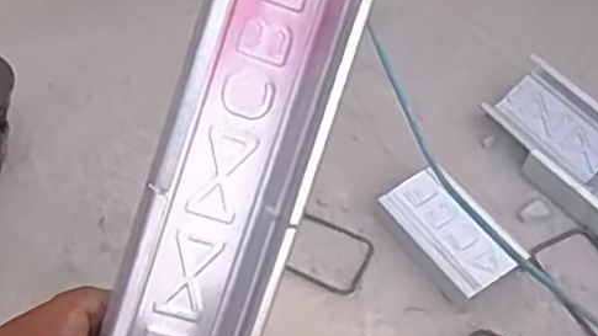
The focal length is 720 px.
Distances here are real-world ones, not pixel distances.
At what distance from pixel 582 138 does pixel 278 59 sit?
18.97 inches

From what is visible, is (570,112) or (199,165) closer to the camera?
(199,165)

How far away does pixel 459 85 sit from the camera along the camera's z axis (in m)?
0.82

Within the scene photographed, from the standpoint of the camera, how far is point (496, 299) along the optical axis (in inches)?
26.50

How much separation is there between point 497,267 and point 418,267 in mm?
70

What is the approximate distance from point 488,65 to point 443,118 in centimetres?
8.9

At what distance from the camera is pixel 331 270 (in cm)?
68.2

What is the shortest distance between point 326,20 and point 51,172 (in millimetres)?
472

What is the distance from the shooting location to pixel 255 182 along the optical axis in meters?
0.38

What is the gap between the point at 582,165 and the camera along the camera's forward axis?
2.482 feet

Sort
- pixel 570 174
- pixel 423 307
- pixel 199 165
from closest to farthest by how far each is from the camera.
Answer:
pixel 199 165, pixel 423 307, pixel 570 174

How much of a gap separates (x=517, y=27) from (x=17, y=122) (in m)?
0.57

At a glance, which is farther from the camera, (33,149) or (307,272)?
(33,149)

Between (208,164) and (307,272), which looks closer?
(208,164)

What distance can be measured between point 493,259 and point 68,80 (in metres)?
0.50

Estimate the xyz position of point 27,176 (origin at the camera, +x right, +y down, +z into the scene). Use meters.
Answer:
(-0.288, 0.009, 0.744)

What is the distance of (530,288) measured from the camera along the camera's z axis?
689mm

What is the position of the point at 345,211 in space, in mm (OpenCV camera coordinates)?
(45, 44, 733)

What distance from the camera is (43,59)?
828 mm

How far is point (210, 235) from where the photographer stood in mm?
378

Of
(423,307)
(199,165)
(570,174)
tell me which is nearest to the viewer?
(199,165)

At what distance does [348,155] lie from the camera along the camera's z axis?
0.77 metres

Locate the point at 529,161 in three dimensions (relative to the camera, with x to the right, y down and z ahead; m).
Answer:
(0.226, -0.005, 0.749)
